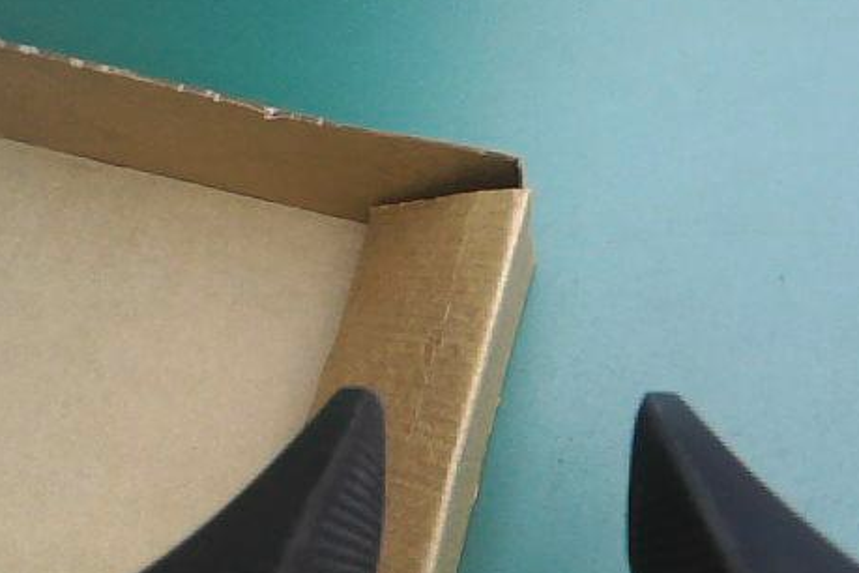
required lateral move for the brown cut-cardboard box near 150,266: left
the brown cut-cardboard box near 150,266 along-axis distance ahead of gripper: 25 cm
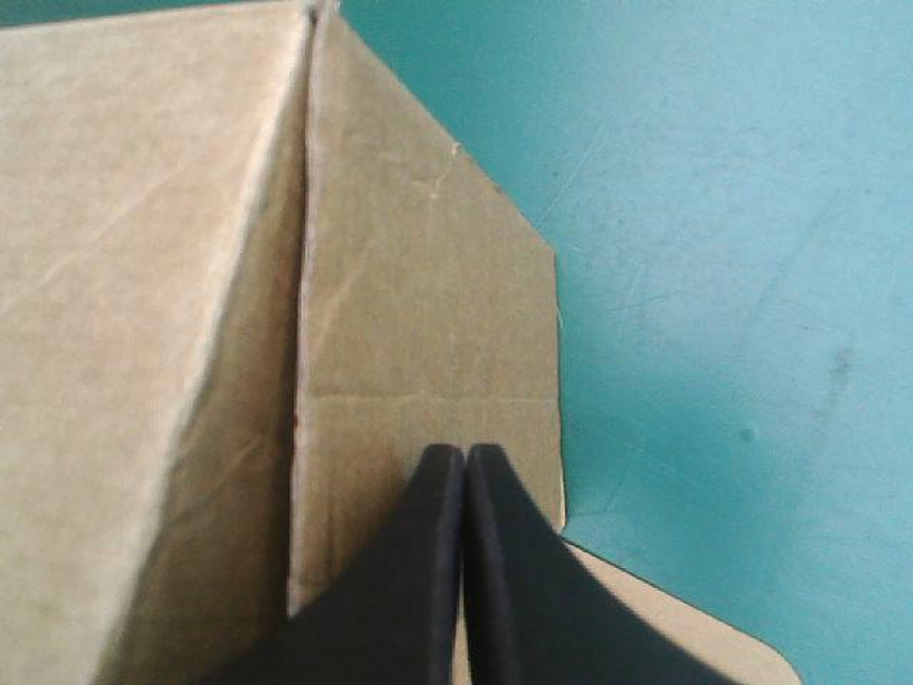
required lateral move for the brown cut-cardboard box near 166,136: left
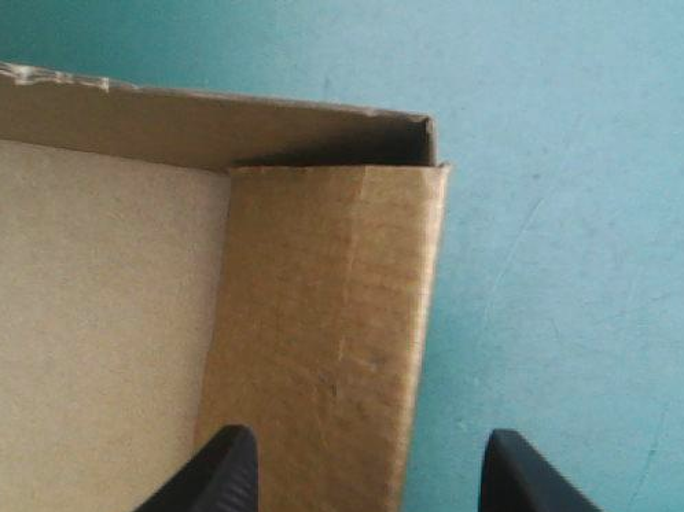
required lateral move for the brown cut-cardboard box near 162,266: left
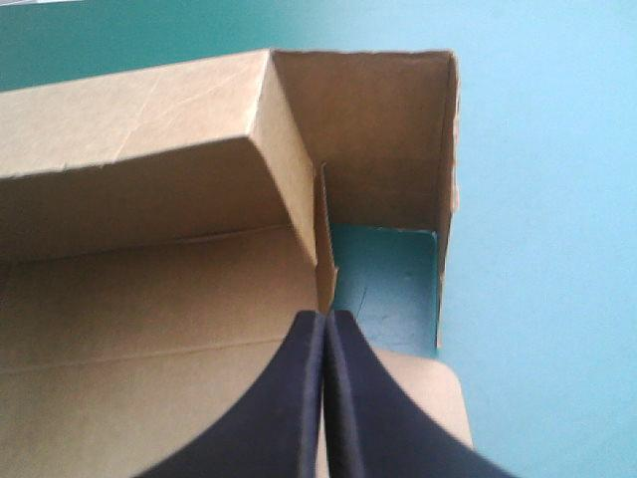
required lateral move for the brown cut-cardboard box near 135,253: left
